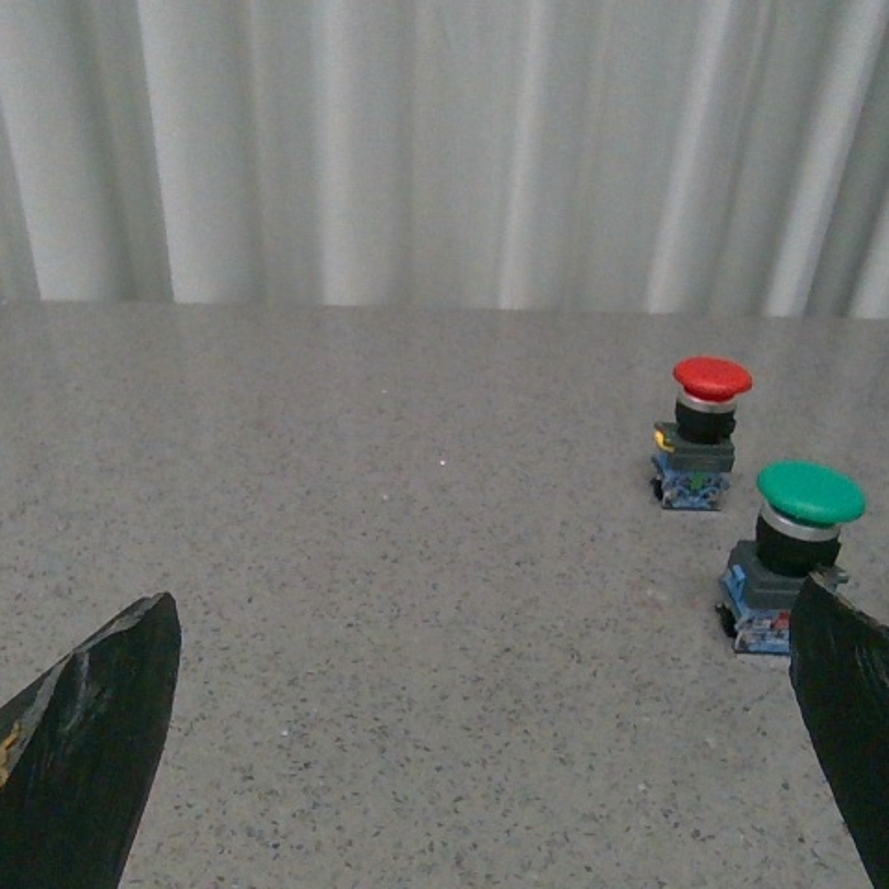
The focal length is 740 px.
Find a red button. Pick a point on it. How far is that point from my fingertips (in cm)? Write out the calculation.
Where the fingertips would meet: at (477, 589), depth: about 10.2 cm
Red button: at (706, 378), depth: about 36.1 cm
Ahead = object depth - fingertip depth = 36.1 - 10.2 = 25.9 cm
Right of the fingertips: about 13.8 cm
Down from the fingertips: about -5.6 cm
Total distance = sqrt(ahead^2 + right^2 + down^2) = sqrt(25.9^2 + 13.8^2 + (-5.6)^2) = 29.9 cm
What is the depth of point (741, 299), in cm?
69.6
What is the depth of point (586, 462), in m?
0.441
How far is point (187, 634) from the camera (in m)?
0.309
